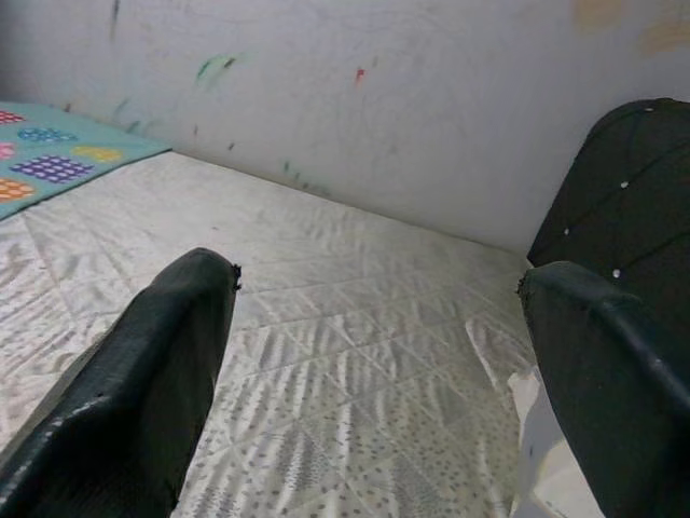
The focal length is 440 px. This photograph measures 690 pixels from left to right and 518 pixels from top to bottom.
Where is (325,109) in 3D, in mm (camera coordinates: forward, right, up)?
(1288, -61, 426)

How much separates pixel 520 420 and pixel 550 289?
65.6 centimetres

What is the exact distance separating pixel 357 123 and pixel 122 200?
67.5 centimetres

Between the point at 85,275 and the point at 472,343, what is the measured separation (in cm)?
69.7

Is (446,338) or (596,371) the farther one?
(446,338)

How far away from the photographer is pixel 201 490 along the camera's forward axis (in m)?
0.45

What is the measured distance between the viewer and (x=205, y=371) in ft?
0.27

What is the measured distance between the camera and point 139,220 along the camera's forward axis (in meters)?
0.91

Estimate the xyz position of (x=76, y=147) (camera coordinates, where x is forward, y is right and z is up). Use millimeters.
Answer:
(1125, -692, 276)

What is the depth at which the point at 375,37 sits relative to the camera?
1207mm

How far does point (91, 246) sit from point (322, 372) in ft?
1.55

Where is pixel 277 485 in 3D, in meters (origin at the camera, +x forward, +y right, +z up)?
(0.477, -0.074, -0.249)

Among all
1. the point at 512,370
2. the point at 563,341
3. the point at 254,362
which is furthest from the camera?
the point at 512,370

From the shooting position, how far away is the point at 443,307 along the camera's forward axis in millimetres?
957

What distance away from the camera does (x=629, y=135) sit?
107.5 centimetres

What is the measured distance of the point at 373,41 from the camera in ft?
3.98

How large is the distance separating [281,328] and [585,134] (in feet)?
3.45

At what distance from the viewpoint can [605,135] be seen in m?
1.16

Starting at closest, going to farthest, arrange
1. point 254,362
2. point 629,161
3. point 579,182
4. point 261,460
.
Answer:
point 261,460 < point 254,362 < point 629,161 < point 579,182

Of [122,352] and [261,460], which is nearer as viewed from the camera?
[122,352]

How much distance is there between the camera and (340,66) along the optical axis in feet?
4.07

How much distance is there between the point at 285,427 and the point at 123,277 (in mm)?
383

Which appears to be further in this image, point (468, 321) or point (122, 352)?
point (468, 321)
